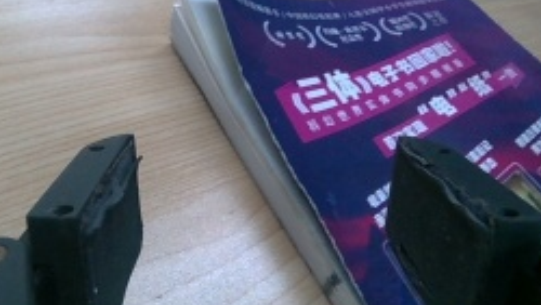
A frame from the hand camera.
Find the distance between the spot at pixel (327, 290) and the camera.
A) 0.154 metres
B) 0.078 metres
A
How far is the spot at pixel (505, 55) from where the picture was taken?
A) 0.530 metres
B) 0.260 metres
B
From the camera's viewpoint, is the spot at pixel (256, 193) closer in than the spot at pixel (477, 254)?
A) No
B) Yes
A
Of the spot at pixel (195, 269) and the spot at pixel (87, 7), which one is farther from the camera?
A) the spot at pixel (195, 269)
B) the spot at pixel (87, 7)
B
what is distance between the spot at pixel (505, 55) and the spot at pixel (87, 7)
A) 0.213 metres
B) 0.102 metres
A
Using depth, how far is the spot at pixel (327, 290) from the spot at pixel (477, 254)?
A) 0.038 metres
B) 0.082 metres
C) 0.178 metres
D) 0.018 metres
B
